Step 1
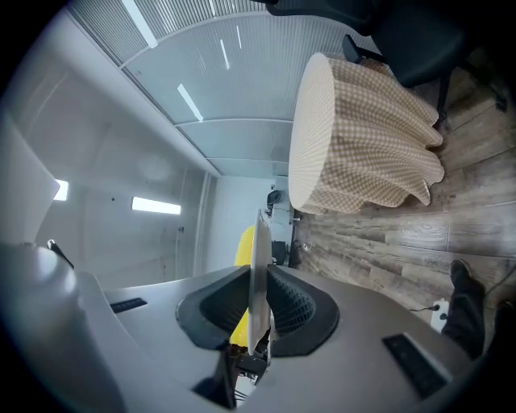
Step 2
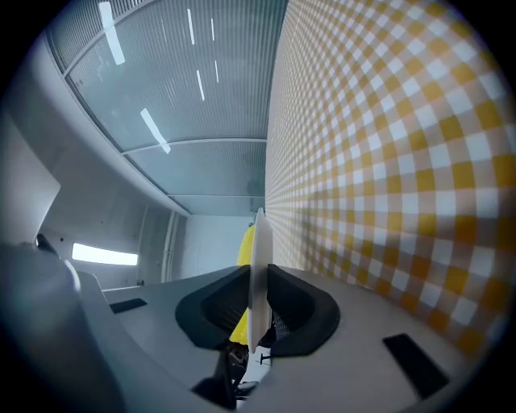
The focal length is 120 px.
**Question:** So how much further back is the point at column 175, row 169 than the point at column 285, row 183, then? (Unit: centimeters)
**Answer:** 101.0 cm farther.

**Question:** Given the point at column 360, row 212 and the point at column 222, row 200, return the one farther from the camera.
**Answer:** I think the point at column 222, row 200.

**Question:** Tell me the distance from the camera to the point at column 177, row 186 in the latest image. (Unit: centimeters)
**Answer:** Close to 167.6 cm.

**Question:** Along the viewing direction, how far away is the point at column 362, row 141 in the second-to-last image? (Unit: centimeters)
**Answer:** About 30.3 cm.

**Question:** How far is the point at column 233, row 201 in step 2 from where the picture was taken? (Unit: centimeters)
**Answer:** 220.3 cm.

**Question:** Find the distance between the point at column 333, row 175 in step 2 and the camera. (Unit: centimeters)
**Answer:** I'd say 11.1 cm.

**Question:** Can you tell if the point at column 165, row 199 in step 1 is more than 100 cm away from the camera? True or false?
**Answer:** True

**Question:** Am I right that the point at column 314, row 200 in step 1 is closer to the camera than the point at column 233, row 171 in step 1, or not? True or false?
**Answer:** True

